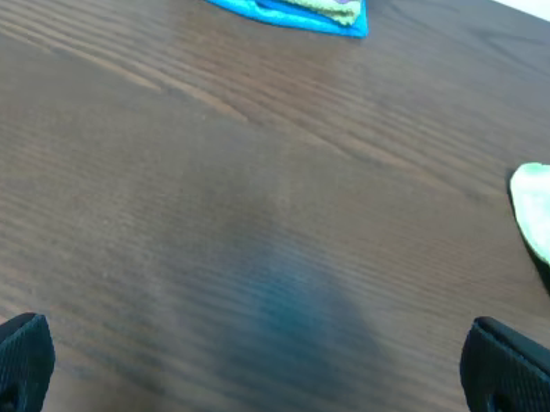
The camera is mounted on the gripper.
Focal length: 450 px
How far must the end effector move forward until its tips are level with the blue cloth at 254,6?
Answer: Approx. 33.0 cm.
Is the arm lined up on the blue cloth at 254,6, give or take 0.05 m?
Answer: yep
